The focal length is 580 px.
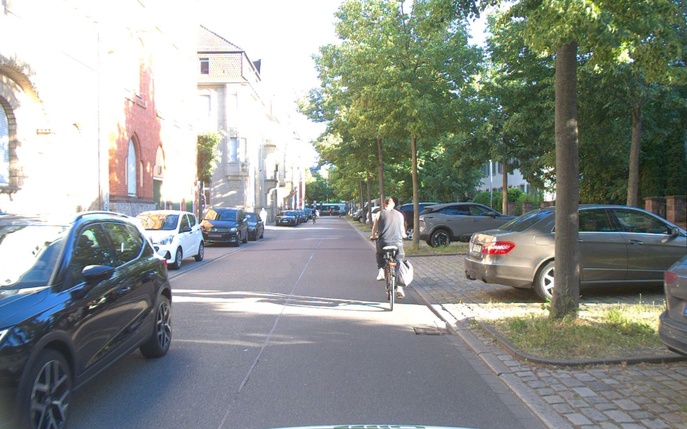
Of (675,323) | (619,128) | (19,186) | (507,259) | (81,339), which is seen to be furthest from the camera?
(619,128)

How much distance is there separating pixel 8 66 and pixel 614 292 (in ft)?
44.0

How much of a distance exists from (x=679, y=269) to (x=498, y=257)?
14.1 feet

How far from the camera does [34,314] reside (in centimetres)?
365

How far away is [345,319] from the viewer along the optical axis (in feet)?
26.6

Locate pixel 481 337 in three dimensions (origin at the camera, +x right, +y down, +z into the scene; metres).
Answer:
(1.58, 1.44, 6.90)

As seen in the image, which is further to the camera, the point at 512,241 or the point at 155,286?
the point at 512,241

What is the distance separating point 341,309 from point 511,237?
9.45ft

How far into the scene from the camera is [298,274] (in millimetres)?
13395

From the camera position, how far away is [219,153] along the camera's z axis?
4123 cm

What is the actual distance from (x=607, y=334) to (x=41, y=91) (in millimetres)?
14345

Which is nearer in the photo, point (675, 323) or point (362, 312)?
point (675, 323)

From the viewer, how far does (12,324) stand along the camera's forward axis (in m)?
3.70

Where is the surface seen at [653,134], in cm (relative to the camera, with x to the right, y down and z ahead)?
(1017, -245, 1932)

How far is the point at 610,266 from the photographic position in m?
9.12

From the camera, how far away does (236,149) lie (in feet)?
163

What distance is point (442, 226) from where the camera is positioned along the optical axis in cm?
2127

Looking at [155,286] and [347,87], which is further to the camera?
[347,87]

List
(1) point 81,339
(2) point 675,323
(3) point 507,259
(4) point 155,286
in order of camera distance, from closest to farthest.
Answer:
(1) point 81,339 < (2) point 675,323 < (4) point 155,286 < (3) point 507,259

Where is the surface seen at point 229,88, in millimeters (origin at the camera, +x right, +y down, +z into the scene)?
(-10250, -9950, 49347)

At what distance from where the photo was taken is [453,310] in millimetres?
8758

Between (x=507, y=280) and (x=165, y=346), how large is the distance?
533 cm

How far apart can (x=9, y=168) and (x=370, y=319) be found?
11.0m
